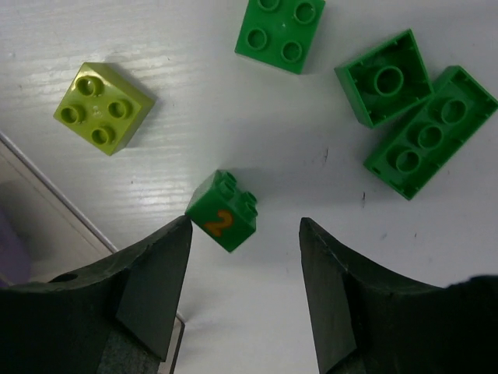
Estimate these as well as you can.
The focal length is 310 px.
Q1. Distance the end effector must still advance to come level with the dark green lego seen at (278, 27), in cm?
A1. about 5.5 cm

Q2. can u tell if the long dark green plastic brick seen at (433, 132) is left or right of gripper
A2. right

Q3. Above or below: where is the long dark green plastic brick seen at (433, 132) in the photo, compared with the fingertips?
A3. above

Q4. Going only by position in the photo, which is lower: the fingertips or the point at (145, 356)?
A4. the point at (145, 356)

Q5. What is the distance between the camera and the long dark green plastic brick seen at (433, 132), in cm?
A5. about 15.9 cm

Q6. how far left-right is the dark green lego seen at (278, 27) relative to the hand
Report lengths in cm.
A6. 1.5 cm to the right

